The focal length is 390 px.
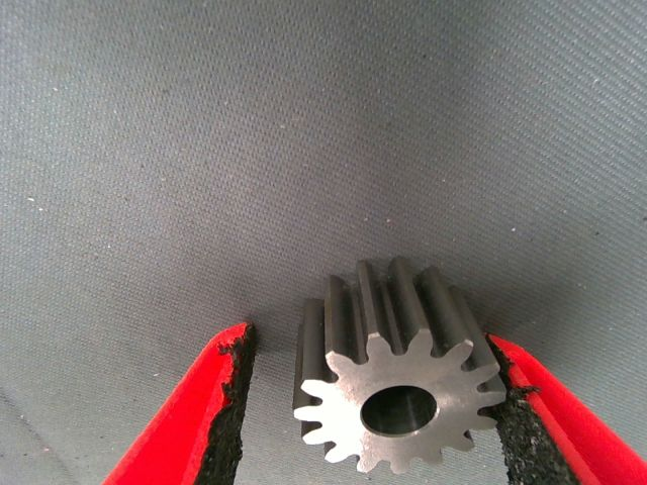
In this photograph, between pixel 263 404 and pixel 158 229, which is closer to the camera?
pixel 158 229

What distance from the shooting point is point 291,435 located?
0.11m

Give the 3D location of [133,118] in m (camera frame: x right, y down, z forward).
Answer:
(-0.034, -0.022, 0.068)

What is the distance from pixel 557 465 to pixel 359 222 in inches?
2.10

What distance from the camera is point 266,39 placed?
0.06m

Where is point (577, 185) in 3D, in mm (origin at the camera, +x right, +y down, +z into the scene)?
(49, -12, 77)

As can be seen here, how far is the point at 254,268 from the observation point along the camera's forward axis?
0.08 m

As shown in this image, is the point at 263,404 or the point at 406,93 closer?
the point at 406,93

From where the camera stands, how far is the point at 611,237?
3.29 inches

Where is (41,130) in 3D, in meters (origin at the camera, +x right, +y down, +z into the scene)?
(-0.051, -0.021, 0.069)

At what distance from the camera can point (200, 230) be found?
7.9 centimetres

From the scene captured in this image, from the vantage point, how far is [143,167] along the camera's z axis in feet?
0.24

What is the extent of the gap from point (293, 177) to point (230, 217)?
1.5 cm

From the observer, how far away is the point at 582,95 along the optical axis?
69 millimetres

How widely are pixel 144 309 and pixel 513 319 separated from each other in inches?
3.41

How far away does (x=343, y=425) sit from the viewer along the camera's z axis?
0.242ft

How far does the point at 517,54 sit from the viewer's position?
0.07 metres

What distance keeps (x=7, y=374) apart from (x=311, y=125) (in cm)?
9.9

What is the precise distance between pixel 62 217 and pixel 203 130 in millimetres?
35
